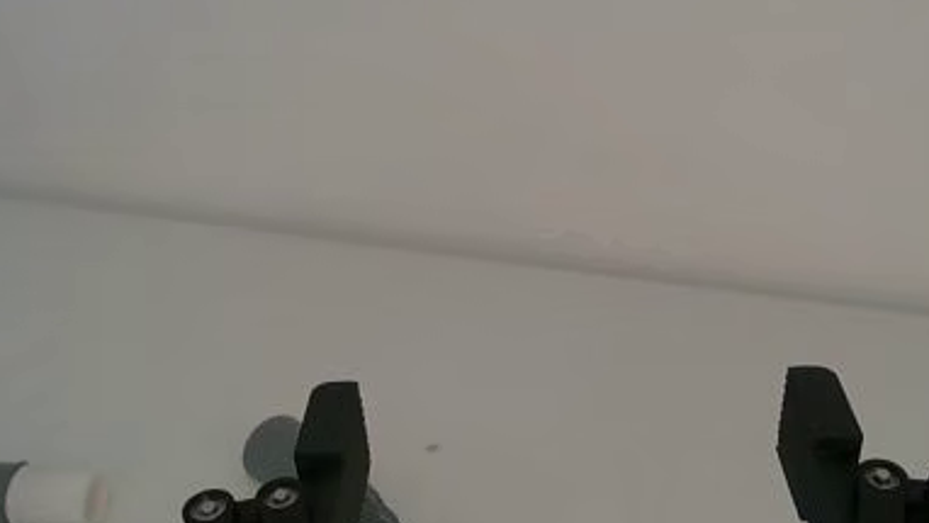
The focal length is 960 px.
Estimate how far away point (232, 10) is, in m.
0.46
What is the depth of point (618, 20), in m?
0.43
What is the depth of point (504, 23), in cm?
44.2
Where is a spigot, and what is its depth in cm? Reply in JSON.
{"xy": [59, 502], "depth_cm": 33.9}
